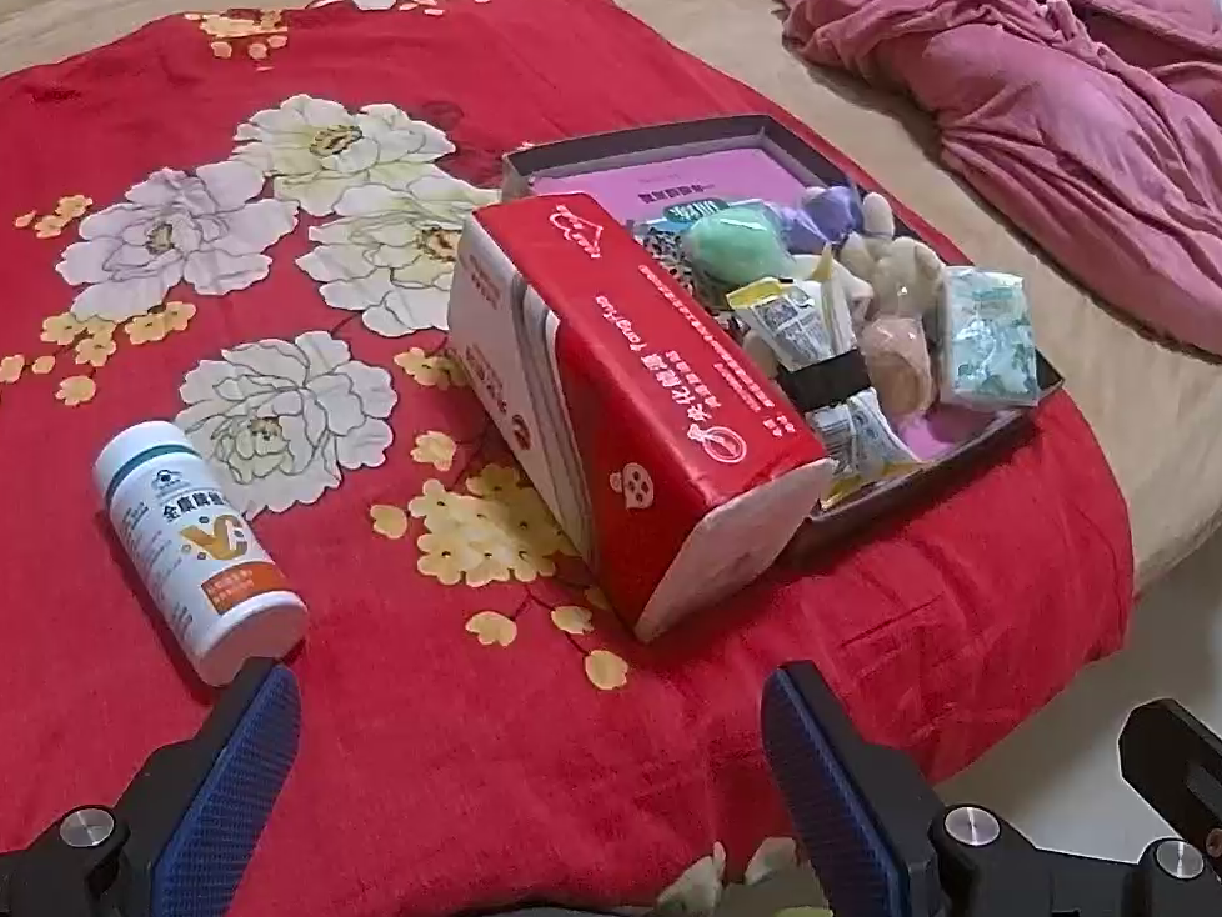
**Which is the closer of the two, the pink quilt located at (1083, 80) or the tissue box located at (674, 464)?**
The tissue box

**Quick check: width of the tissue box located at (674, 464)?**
10.0 cm

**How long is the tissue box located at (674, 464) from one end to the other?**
19.2 cm

